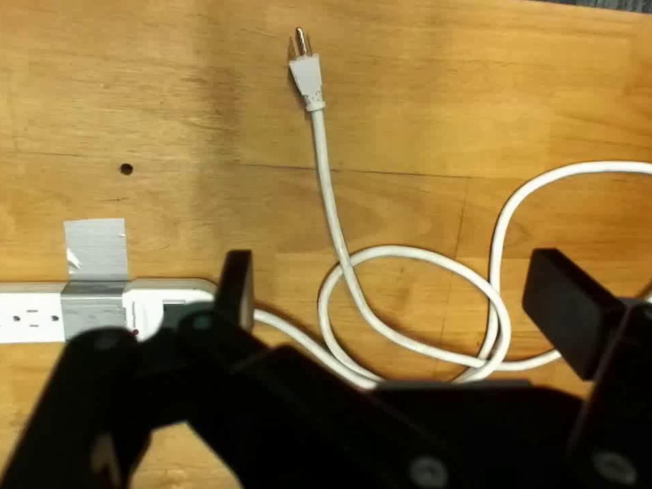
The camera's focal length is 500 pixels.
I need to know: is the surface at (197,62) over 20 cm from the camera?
Yes.
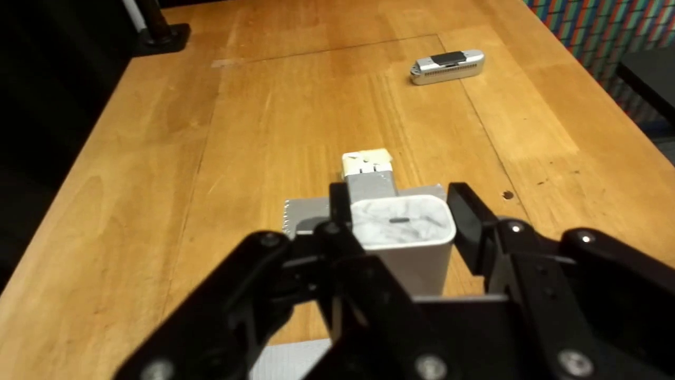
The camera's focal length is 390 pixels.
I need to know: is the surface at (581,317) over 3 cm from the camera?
Yes.
